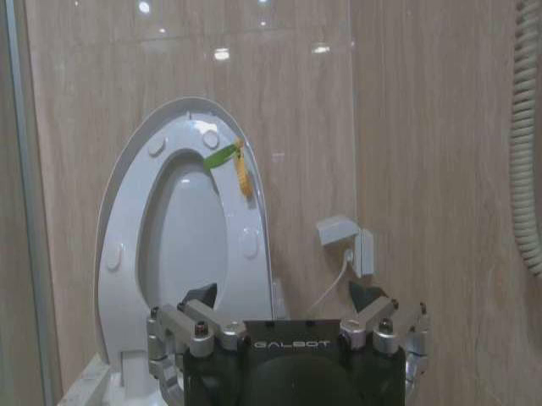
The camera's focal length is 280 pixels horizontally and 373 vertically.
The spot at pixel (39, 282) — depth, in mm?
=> 896
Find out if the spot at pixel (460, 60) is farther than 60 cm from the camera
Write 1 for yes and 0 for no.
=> 0
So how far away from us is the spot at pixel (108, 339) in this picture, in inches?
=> 22.6
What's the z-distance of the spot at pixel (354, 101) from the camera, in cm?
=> 85.2
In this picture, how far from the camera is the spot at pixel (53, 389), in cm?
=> 89.4
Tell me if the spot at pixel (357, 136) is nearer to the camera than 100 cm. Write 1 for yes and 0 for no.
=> 1
